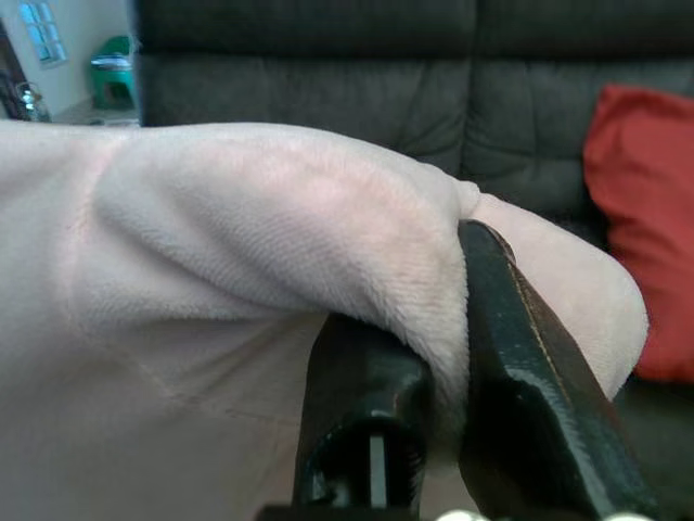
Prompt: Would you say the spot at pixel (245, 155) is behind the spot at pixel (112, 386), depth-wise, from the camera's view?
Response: no

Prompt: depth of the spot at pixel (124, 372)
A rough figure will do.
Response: 9 cm

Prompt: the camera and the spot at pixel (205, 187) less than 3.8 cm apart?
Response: no

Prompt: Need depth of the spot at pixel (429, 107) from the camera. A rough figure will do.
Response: 88 cm

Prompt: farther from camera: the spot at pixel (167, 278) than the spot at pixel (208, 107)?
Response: no

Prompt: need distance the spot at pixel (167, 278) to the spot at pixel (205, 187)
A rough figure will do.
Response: 2 cm

